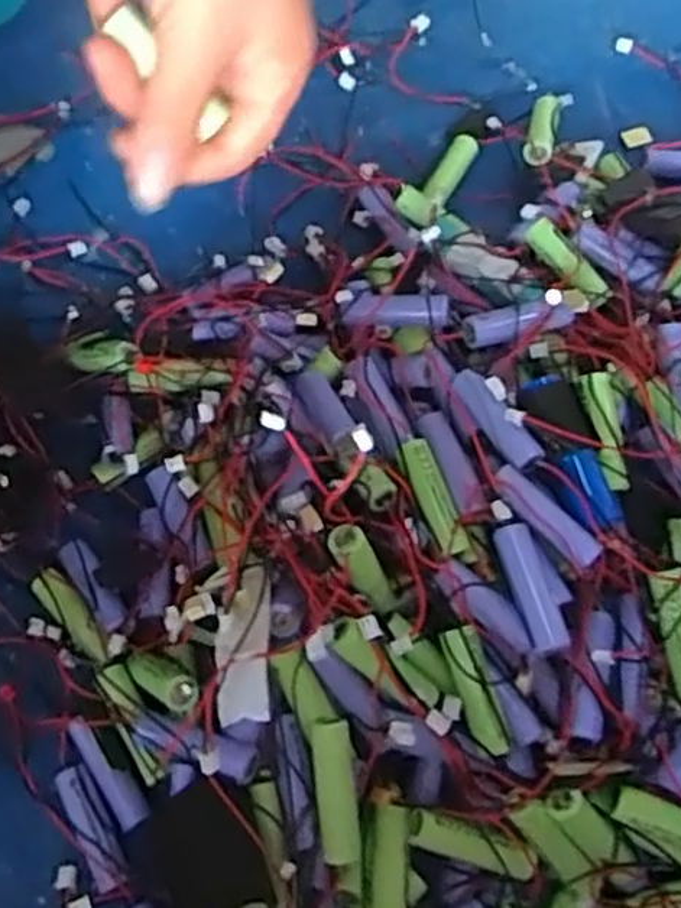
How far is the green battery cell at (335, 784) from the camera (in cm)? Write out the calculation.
Endpoints: (329, 720), (344, 866)
Physical size ≈ 5.5 cm
Size in the image = √((344 - 329)² + (866 - 720)²) = 147 px
Focal length ≈ 960 px
Depth = focal length · physical size / size in the image = 960 · 5.5 / 147 = 35.9 cm
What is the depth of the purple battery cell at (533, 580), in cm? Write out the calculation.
Endpoints: (508, 523), (554, 652)
Physical size ≈ 5.2 cm
Size in the image = √((554 - 508)² + (652 - 523)²) = 137 px
Depth = focal length · physical size / size in the image = 960 · 5.2 / 137 = 36.4 cm
